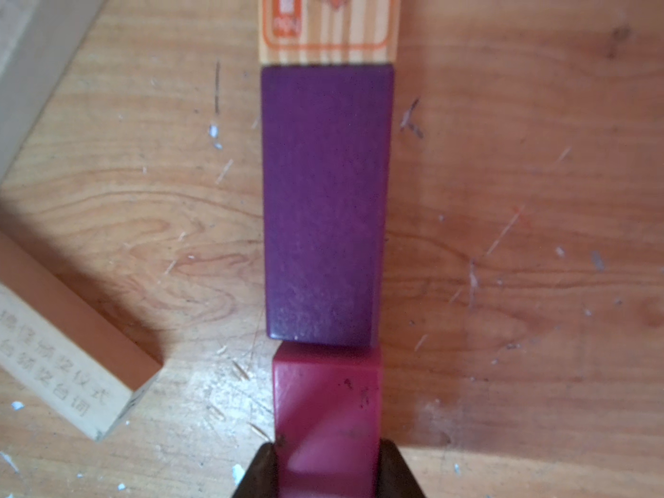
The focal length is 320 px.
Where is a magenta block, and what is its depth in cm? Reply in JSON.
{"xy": [326, 394], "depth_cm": 8.1}
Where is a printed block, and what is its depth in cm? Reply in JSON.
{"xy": [329, 34], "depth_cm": 6.6}
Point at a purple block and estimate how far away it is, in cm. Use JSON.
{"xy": [326, 198], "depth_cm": 7.3}
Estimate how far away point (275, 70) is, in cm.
6.9
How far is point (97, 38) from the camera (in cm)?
8.6
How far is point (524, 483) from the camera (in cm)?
10.0
